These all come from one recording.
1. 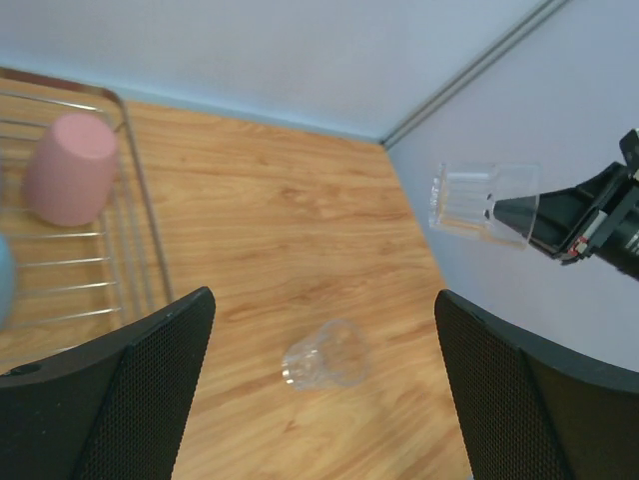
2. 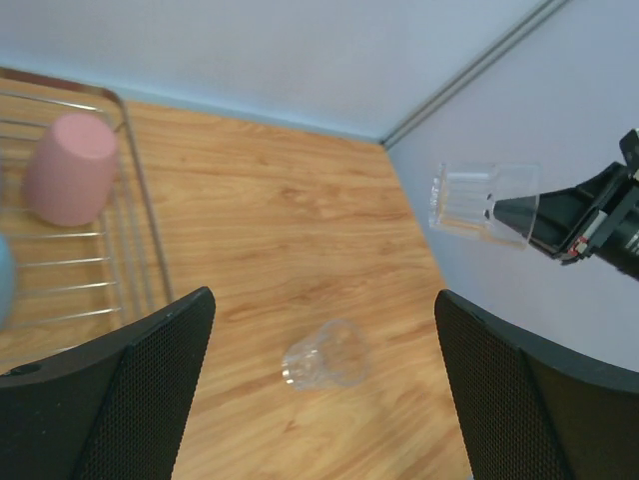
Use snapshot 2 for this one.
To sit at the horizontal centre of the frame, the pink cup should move right.
